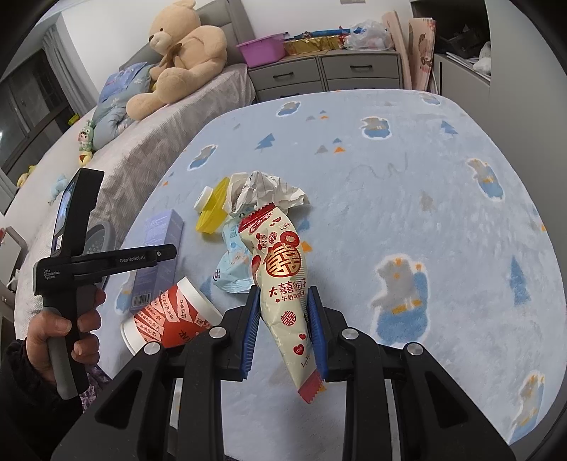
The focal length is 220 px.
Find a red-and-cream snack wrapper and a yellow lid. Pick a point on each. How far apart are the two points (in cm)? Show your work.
Red-and-cream snack wrapper: pixel (268, 232), depth ≈ 12.9 cm
Yellow lid: pixel (213, 215), depth ≈ 23.7 cm
Gap in the image plane ≈ 7.4 cm
Depth gap = 23.7 − 12.9 = 10.8 cm
Distance = √(gap in the image plane² + depth gap²) = √(7.4² + 10.8²) = 13.1 cm
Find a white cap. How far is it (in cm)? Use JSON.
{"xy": [205, 195], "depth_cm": 28.2}
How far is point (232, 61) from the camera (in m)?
1.083
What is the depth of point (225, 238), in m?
0.219
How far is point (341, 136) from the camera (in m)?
0.322
